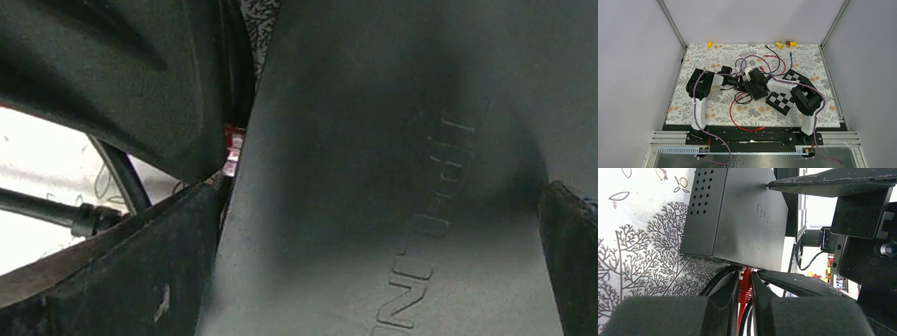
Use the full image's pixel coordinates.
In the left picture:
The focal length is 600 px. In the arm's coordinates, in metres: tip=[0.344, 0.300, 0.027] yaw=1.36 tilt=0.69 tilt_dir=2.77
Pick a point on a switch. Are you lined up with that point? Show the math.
Switch: pixel (440, 157)
Going straight down, the gripper lands at: (378, 195)
Gap right in the picture ≈ 0.014 m
Gap up in the picture ≈ 0.010 m
Picture right, in the arm's axes = (cos(yaw), sin(yaw)) = (cos(1.36), sin(1.36)) = (0.209, 0.978)
Picture up, in the arm's axes = (-sin(yaw), cos(yaw)) = (-0.978, 0.209)
Move = gap right × picture right + gap up × picture up = 0.014 × (0.209, 0.978) + 0.010 × (-0.978, 0.209) = (-0.007, 0.016) m
Goal = tip + move = (0.344, 0.300) + (-0.007, 0.016) = (0.337, 0.316) m
Length of the move = √((-0.007)² + 0.016²) = 0.017 m
Lined up (within 0.02 m)? 0.017 < 0.02, so yes
